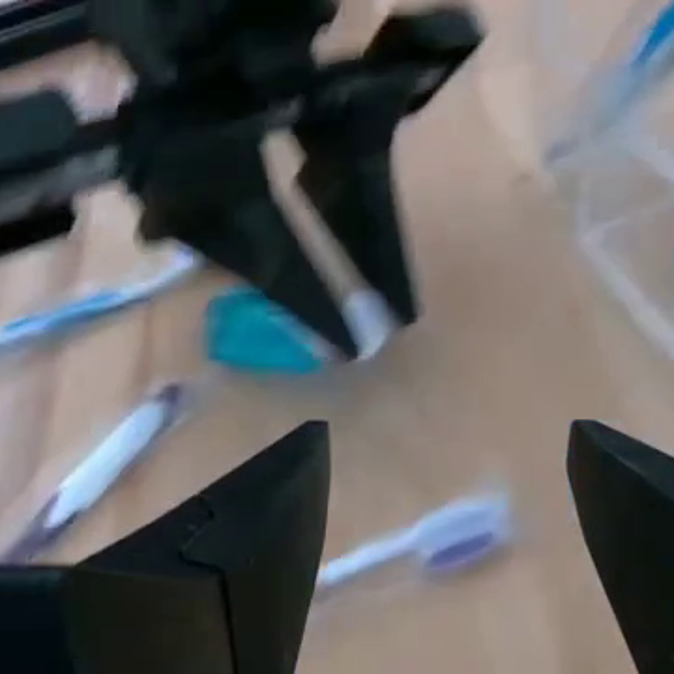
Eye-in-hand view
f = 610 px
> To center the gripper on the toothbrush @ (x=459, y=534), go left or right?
Should be right.
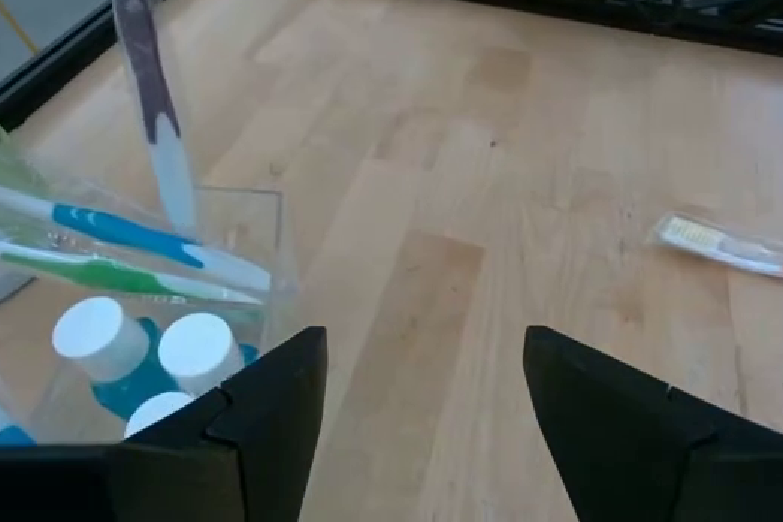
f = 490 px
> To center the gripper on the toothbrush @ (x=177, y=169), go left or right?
Should be left.
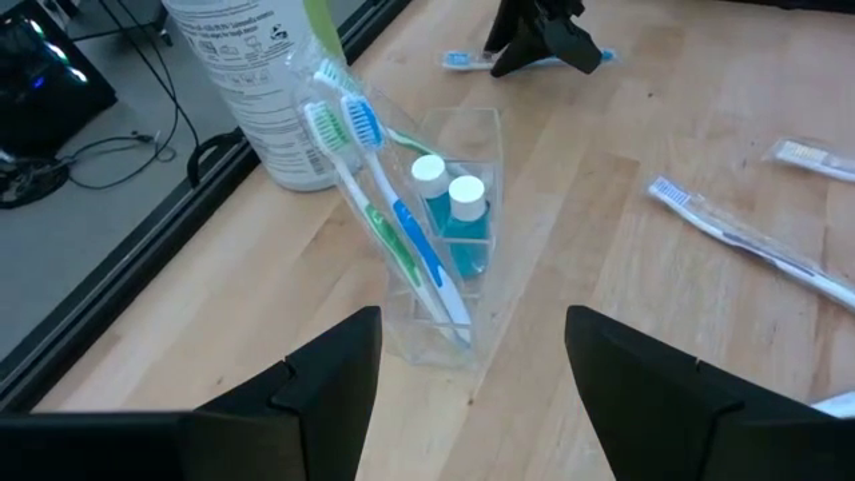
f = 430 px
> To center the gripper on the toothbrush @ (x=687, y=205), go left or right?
Should be right.
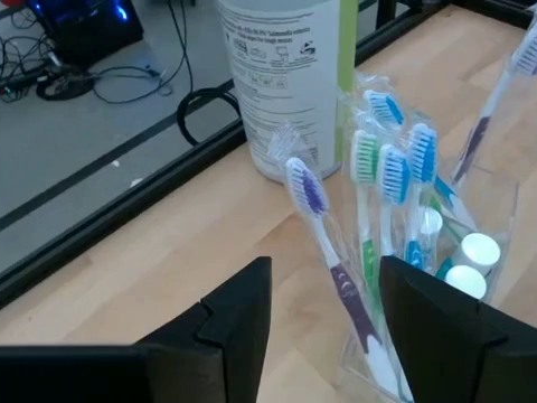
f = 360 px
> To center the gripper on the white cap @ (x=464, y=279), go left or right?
Should be right.
